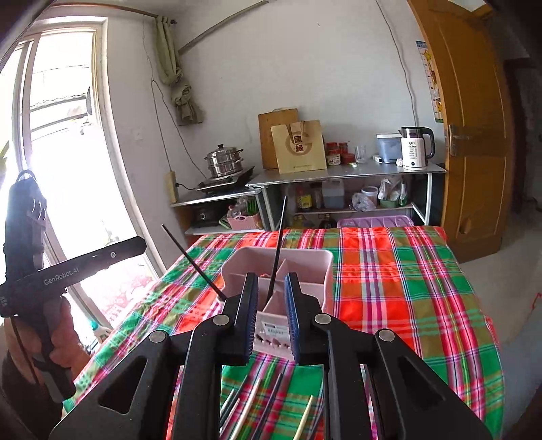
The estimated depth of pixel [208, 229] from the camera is 149.9cm.
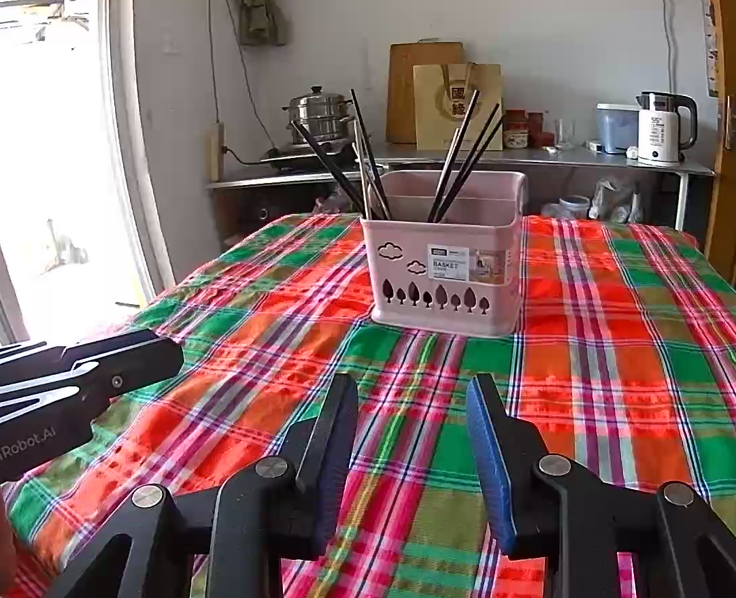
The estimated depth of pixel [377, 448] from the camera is 27.7cm.
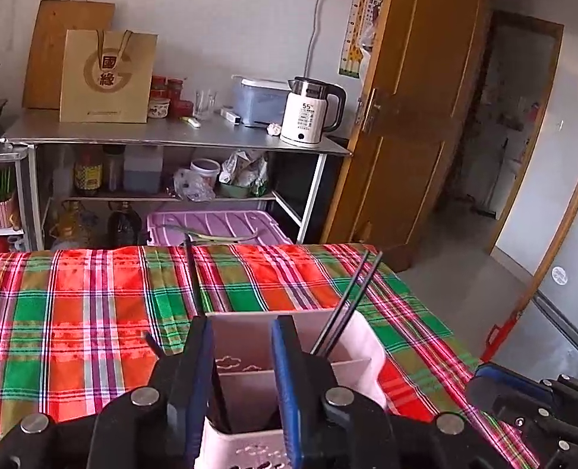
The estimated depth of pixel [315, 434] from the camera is 7.1cm.
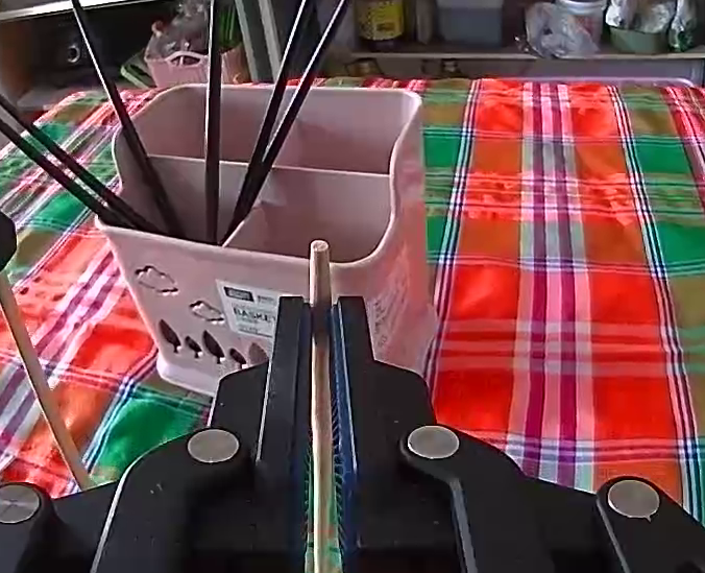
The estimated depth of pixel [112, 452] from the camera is 31.8cm.
